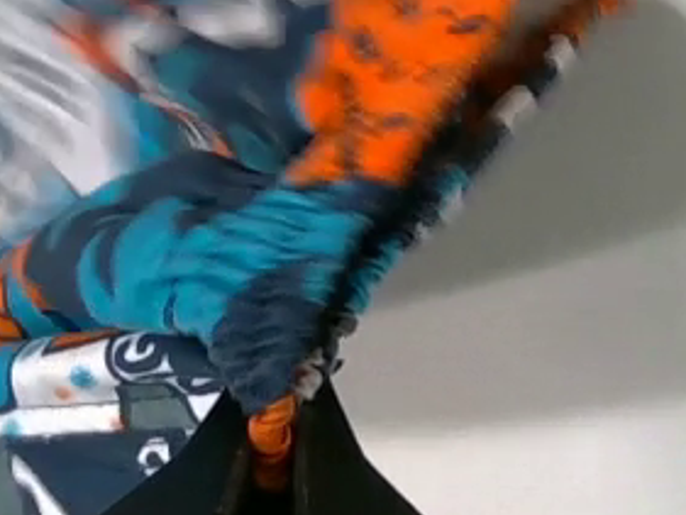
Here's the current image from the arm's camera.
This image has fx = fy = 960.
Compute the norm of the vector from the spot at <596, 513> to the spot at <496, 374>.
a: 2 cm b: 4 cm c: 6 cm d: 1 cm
c
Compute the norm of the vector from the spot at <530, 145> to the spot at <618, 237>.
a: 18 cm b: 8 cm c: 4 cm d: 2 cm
c
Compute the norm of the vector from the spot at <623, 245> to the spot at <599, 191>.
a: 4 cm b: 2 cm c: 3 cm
b
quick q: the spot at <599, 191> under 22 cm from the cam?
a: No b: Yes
a
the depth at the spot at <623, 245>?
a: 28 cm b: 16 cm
a
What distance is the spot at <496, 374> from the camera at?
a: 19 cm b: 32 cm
b
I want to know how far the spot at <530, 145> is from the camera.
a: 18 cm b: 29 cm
b
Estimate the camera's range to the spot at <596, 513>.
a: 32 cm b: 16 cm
a
